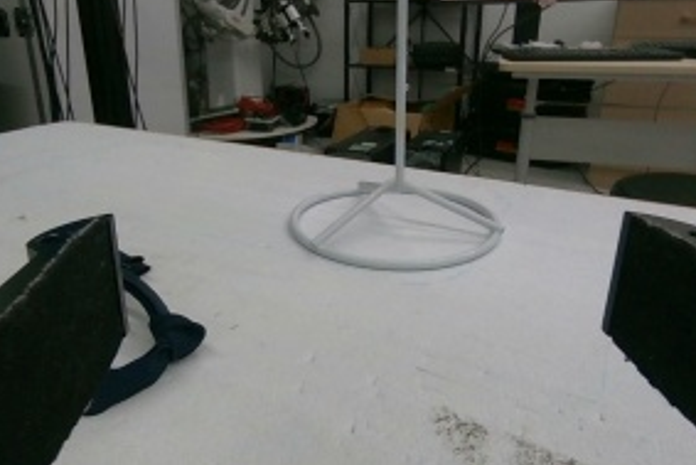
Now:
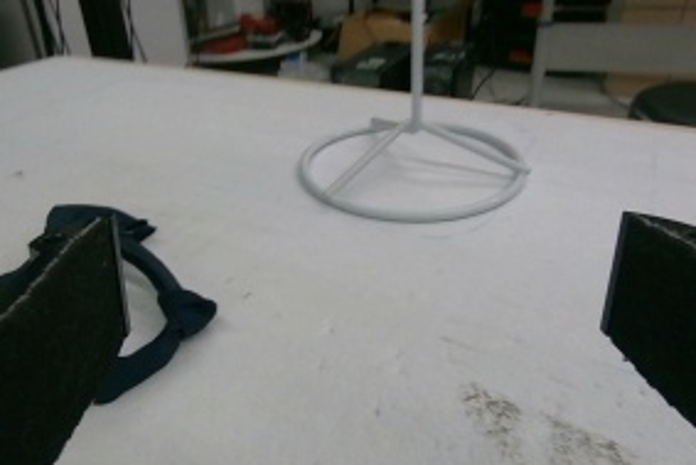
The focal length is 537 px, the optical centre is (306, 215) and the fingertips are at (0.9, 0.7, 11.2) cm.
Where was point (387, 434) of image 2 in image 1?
[361, 448]
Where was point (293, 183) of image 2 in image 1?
[283, 234]
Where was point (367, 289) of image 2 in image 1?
[348, 325]
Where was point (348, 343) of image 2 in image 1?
[327, 370]
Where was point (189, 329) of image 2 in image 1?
[177, 351]
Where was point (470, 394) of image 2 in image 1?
[441, 417]
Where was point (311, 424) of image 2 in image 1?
[289, 438]
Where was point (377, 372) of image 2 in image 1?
[354, 396]
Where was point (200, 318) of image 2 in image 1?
[188, 341]
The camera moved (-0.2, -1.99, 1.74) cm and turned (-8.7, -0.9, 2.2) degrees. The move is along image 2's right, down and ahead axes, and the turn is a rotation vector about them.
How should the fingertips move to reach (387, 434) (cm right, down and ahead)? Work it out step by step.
In image 1: (361, 448)
Lens distortion: small
Without the rotation = (361, 448) rotated by (8.7, 0.9, -2.2) degrees = (373, 354)
Shift in y = 354 - 434 = -80 px
Pixels from centre = 354 - 215 = 139 px
Depth = (focal length * move down - pixels from centre * move ahead) / shift = (537 * (-1.99) - 139 * 1.74) / (-80) = (-1068.63 - 241.86) / (-80) = -1310.49 / (-80) = 16.4 cm
Right of the camera = (x - centre x) * depth / focal length = (387 - 306) * 16.4 / 537 = 2.5 cm
Down from the camera = (y - centre y) * depth / focal length = (434 - 215) * 16.4 / 537 = 6.7 cm
Offset = (right, down, depth) - fingertips = (2.5, 6.7, 16.4) - (0.9, 0.7, 11.2) = (1.6, 6.0, 5.2) cm
Between the fingers? no
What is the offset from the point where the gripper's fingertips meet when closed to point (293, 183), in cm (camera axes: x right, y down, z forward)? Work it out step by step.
In image 1: (283, 234)
Lens distortion: small
Without the rotation = (283, 234) rotated by (8.7, 0.9, -2.2) degrees = (291, 153)
Shift in y = 153 - 183 = -30 px
Pixels from centre = 153 - 215 = -62 px
Depth = (focal length * move down - pixels from centre * move ahead) / shift = (537 * (-1.99) - (-62) * 1.74) / (-30) = (-1068.63 - (-107.88)) / (-30) = -960.75 / (-30) = 32.0 cm
Right of the camera = (x - centre x) * depth / focal length = (293 - 306) * 32.0 / 537 = -0.8 cm
Down from the camera = (y - centre y) * depth / focal length = (183 - 215) * 32.0 / 537 = -1.9 cm
Offset = (right, down, depth) - fingertips = (-0.8, -1.9, 32.0) - (0.9, 0.7, 11.2) = (-1.7, -2.6, 20.8) cm
Between the fingers? no
